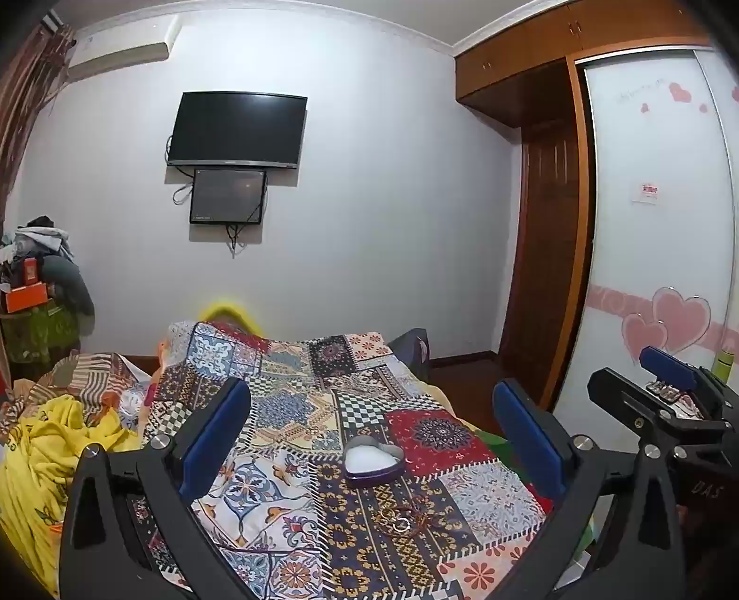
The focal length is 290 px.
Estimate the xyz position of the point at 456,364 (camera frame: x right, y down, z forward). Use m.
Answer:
(0.702, 0.522, 2.238)

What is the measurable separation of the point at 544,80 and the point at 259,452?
80.62 inches

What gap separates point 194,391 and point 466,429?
2.051 feet

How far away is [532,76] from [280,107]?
1.456 meters

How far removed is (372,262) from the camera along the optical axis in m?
1.743

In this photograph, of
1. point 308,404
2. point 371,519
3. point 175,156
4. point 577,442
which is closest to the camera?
point 577,442

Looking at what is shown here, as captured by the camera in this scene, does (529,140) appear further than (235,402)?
Yes

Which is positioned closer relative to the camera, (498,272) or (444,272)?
(444,272)

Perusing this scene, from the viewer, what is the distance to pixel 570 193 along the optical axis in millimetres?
1476

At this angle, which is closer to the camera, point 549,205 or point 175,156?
point 175,156

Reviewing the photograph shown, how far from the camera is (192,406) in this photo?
1.811 ft

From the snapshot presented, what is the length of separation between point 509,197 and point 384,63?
1410mm

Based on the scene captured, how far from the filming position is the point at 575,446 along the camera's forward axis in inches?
2.39

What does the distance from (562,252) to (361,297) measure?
1.373 metres

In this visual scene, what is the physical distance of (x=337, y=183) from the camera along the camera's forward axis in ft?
5.075

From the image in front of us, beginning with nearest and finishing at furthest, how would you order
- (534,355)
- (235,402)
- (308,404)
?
1. (235,402)
2. (308,404)
3. (534,355)

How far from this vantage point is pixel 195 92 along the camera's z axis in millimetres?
1042

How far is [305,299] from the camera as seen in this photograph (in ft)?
5.391

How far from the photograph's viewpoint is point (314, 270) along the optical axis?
63.91 inches

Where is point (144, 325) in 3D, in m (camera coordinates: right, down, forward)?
(-1.300, 0.148, 1.296)

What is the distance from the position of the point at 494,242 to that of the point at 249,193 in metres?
1.768

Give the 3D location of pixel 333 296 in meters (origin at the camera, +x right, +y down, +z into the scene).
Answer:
(-0.211, -0.024, 1.702)

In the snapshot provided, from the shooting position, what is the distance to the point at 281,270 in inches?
61.08
